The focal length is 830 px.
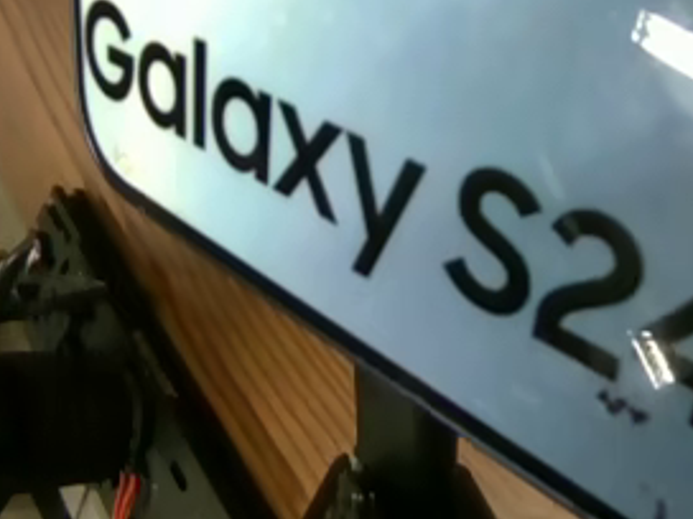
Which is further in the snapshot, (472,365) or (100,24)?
(100,24)

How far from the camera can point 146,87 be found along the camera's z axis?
0.234ft

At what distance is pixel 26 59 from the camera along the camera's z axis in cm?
59.2

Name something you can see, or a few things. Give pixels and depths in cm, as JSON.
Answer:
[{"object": "screen", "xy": [638, 52], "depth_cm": 4.0}, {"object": "dark plug", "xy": [429, 446], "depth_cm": 8.7}]

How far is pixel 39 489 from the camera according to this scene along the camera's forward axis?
1.170 ft

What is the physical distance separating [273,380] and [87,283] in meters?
0.13

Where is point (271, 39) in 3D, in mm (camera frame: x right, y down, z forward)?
(-5, -16, 58)

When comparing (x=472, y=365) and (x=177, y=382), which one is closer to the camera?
(x=472, y=365)

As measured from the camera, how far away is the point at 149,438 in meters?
0.41

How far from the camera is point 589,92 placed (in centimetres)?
4.2

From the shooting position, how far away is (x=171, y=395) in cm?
41.2

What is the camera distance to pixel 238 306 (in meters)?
0.42

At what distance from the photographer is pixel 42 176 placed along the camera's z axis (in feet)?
1.85

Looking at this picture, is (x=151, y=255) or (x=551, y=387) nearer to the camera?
(x=551, y=387)

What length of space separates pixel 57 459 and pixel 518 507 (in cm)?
19.3

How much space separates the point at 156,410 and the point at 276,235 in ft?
1.20

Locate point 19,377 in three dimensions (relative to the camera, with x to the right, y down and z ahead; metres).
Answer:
(-0.139, 0.050, 0.373)
